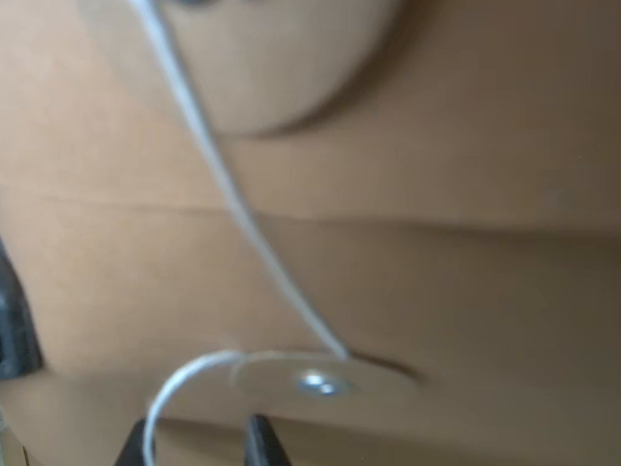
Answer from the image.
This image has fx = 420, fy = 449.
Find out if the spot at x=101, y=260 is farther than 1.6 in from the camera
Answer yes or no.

yes

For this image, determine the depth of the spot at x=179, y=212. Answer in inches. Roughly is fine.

2 in

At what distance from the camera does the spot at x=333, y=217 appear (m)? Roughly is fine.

0.06 m

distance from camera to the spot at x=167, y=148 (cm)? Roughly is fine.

5 cm

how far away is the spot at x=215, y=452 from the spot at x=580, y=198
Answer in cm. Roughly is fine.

8 cm

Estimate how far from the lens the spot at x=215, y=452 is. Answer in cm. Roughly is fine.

9 cm

